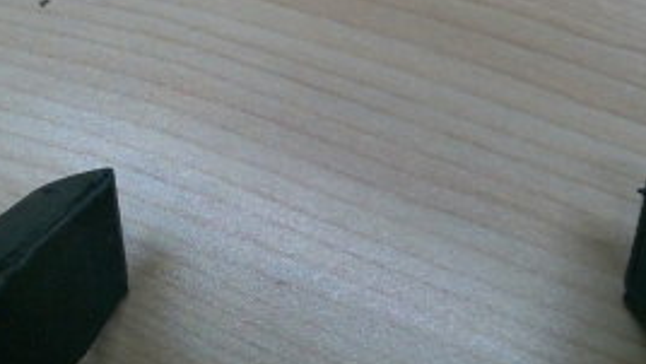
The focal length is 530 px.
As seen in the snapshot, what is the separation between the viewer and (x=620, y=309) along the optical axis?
95mm

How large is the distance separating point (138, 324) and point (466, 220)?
0.064 metres

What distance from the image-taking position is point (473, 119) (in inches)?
4.35

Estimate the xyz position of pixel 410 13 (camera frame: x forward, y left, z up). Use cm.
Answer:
(12.2, -2.1, 4.0)

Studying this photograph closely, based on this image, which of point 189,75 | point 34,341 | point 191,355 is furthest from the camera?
point 189,75

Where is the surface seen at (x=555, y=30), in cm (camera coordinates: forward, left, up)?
(12.0, -5.4, 3.6)

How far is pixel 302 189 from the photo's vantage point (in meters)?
0.105

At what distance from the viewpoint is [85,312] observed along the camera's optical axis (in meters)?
0.075

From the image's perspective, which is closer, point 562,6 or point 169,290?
point 169,290

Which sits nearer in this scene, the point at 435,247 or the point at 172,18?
the point at 435,247

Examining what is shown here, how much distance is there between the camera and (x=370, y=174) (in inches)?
4.17

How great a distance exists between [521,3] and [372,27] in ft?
0.121

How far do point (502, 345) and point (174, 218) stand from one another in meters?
0.065

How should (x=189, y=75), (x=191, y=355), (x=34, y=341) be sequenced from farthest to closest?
(x=189, y=75) → (x=191, y=355) → (x=34, y=341)

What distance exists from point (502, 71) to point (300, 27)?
47 millimetres

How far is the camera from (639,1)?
123 mm

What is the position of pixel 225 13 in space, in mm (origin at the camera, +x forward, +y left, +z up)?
(123, 23, 40)

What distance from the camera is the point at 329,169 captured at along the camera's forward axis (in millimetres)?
107

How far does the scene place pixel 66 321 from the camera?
0.233 feet

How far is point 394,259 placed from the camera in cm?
9.9

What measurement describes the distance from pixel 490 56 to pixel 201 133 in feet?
0.218

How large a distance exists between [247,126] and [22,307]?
5.9 centimetres
